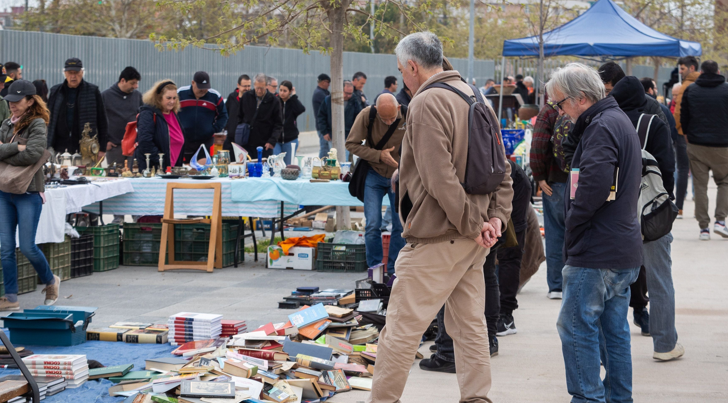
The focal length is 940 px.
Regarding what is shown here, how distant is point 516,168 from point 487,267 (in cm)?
89

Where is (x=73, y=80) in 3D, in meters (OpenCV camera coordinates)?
(-3.39, -1.41, 10.84)

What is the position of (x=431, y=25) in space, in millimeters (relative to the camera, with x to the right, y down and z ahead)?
(1866, -4850, 25963)

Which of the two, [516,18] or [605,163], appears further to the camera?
[516,18]

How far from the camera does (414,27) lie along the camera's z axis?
12301 millimetres

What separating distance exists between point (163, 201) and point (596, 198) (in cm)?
659

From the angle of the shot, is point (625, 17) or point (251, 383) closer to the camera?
point (251, 383)

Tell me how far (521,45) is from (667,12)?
1965 cm

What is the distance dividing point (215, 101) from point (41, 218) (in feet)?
13.5

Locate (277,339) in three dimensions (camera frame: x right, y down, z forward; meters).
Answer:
(-0.60, 0.95, 6.47)

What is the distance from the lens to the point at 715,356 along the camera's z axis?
6756 mm

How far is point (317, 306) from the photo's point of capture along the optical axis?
23.6 ft

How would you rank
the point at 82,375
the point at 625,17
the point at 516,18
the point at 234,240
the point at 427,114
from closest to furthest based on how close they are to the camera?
1. the point at 427,114
2. the point at 82,375
3. the point at 234,240
4. the point at 625,17
5. the point at 516,18

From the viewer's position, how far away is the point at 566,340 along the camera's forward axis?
16.4ft

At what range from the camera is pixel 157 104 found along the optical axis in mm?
11005

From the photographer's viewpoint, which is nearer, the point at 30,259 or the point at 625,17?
the point at 30,259

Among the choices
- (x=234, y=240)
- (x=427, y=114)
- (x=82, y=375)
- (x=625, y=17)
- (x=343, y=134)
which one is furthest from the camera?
(x=625, y=17)

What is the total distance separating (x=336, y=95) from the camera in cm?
1233

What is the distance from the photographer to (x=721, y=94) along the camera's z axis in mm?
12459

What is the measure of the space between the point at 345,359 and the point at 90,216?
222 inches

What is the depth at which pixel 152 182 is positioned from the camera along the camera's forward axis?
10419 mm

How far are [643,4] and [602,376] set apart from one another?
28.1m

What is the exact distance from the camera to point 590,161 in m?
4.83
